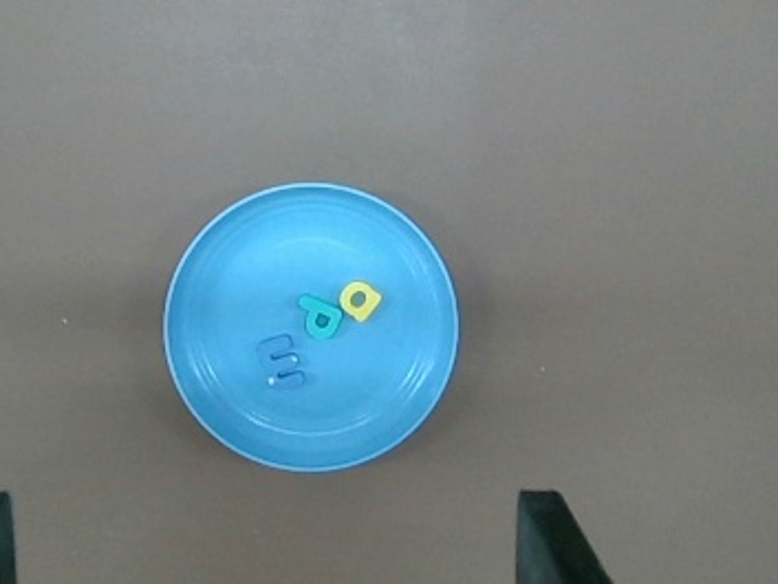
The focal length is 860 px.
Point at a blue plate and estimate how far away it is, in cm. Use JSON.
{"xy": [303, 388], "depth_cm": 59.0}
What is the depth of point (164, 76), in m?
0.582
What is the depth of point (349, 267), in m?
0.587
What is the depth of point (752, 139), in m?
0.593
